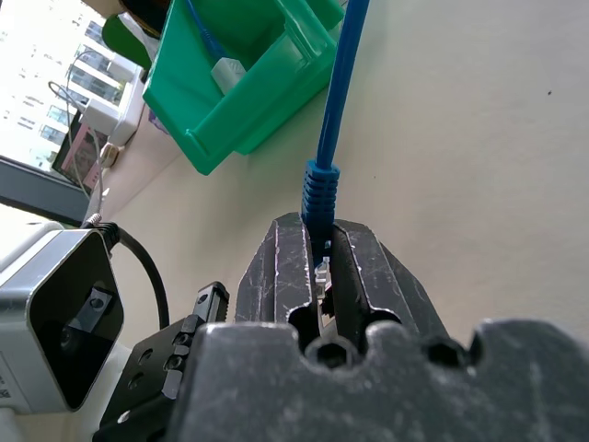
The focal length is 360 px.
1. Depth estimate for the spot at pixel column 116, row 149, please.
Approximately 60.5 cm.
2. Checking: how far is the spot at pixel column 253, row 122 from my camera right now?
About 21.9 cm.
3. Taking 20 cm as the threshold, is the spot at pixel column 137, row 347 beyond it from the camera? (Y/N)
N
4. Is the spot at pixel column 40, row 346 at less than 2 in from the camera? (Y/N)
N
